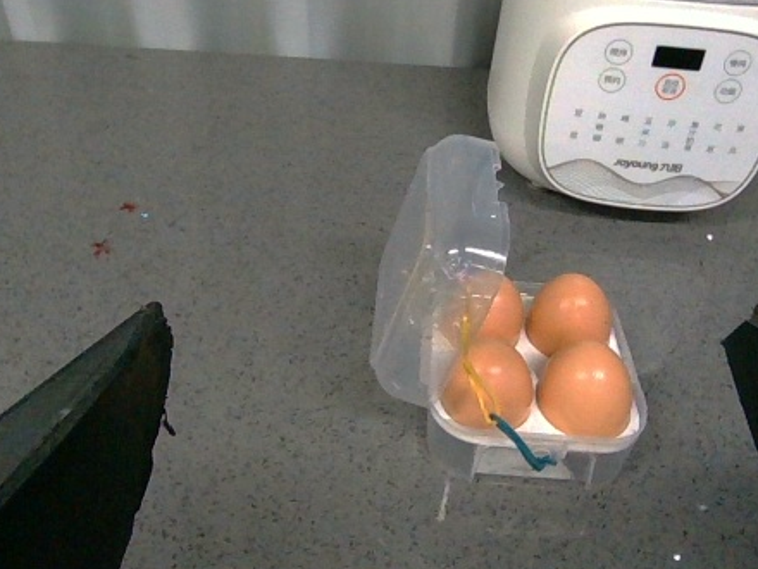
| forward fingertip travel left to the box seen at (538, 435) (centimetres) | 12.8 |
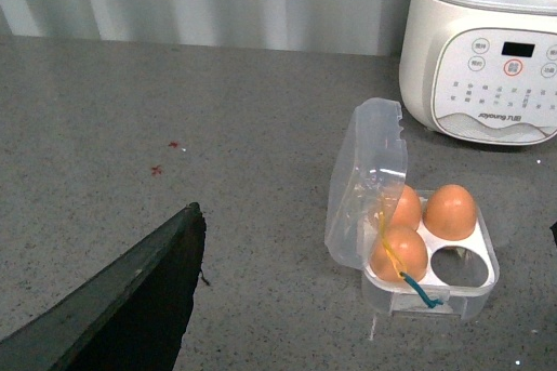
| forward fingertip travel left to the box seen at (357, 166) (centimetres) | 11.8 |
